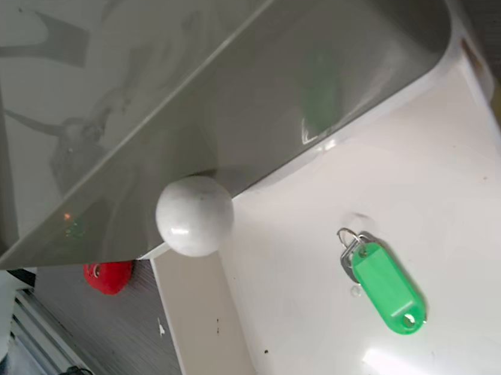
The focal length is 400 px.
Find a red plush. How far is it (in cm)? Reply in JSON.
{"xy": [107, 276], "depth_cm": 45.6}
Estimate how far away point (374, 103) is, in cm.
13.6
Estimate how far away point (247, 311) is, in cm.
26.4
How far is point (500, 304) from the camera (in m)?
0.18
